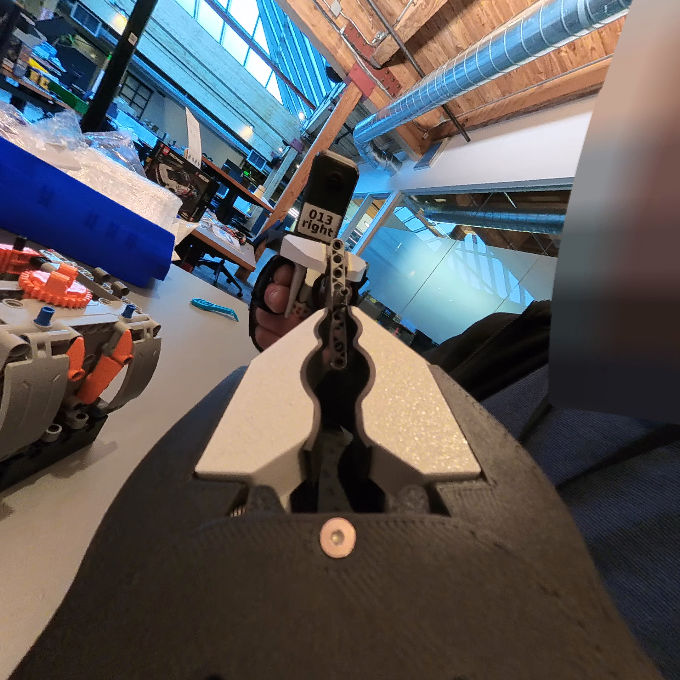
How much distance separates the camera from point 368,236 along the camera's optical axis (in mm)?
4282

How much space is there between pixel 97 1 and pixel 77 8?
32.5cm

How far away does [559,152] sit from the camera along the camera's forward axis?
223.9 cm

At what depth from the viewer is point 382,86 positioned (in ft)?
11.420

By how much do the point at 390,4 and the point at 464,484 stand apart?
15.085ft

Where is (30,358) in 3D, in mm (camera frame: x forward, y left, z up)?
(126, 137, -8)

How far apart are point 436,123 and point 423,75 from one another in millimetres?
1119

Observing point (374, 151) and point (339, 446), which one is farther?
point (374, 151)

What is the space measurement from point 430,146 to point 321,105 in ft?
6.410

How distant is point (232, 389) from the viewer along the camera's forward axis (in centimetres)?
8.6

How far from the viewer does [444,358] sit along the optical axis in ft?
1.352

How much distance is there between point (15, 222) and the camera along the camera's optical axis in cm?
35.6

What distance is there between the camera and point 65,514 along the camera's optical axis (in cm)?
16.2

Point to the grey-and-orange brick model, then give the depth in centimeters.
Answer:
(55, 353), 14.1 centimeters

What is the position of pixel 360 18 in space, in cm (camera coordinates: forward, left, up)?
(324.1, -23.1, 364.7)

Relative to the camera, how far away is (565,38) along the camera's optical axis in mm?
1506

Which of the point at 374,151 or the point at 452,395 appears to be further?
the point at 374,151

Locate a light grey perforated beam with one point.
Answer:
(338,294)

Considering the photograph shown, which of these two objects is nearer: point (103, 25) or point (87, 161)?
point (87, 161)
